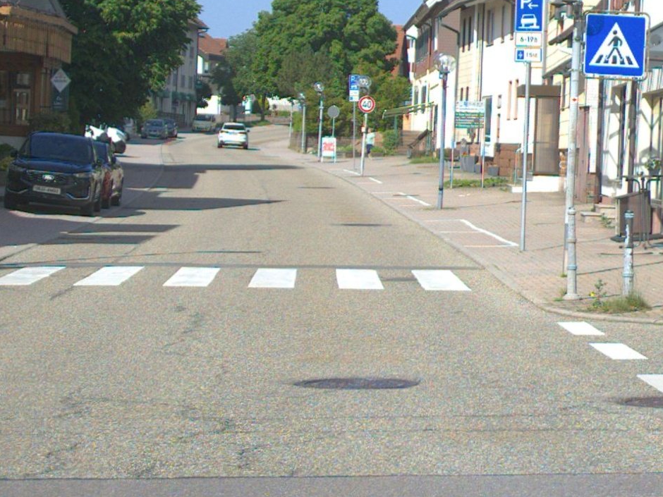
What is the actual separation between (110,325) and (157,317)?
1102 mm

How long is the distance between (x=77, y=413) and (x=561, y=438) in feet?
9.89

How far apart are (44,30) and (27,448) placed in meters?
57.3

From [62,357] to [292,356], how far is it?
5.50ft

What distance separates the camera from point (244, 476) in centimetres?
1125

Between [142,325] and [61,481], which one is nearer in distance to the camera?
[61,481]

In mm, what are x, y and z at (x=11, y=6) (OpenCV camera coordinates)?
(-8839, -6643, 67270)

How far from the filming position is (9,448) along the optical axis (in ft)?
40.4

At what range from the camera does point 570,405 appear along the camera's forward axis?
14113 millimetres

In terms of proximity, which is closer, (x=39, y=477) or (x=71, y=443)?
(x=39, y=477)

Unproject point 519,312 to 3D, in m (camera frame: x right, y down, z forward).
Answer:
(1.80, 0.61, 23.18)

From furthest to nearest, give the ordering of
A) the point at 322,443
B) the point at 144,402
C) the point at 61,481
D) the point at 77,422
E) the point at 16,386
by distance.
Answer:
the point at 16,386
the point at 144,402
the point at 77,422
the point at 322,443
the point at 61,481

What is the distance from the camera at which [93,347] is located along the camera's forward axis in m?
18.5

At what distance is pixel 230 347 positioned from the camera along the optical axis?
733 inches

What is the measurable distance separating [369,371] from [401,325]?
4649 millimetres

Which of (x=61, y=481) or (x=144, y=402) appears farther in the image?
(x=144, y=402)

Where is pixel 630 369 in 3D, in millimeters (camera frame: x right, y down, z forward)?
(2061, 833, 16596)

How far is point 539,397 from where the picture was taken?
48.1ft

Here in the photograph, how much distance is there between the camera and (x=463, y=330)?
806 inches

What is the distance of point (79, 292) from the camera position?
2515cm

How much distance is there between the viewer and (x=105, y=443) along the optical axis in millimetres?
12438

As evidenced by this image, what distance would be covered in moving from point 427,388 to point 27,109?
5949 cm

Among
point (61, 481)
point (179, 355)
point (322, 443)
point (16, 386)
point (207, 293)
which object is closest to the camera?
point (61, 481)
